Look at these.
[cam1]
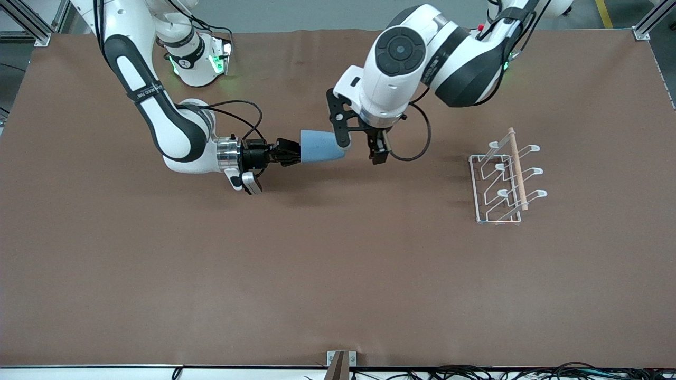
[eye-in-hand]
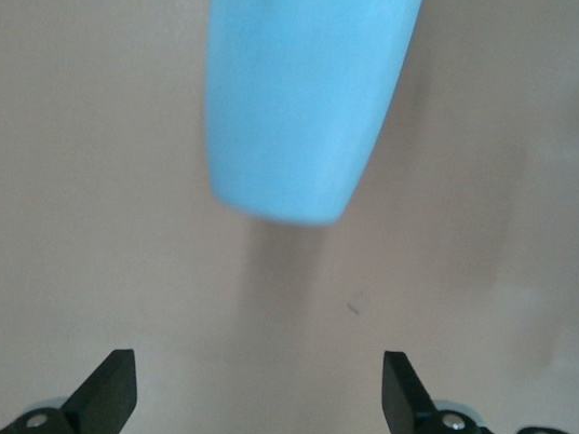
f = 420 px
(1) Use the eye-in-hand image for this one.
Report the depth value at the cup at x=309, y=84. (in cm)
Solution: 18.5 cm
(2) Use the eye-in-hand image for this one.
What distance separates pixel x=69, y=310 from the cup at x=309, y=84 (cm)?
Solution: 39.0 cm
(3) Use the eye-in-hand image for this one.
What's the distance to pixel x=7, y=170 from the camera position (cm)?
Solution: 41.8 cm
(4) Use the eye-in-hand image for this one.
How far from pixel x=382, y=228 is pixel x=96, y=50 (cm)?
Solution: 36.1 cm
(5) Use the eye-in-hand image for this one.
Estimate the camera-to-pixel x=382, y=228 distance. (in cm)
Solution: 48.9 cm
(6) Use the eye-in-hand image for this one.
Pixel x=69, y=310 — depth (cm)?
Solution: 44.4 cm
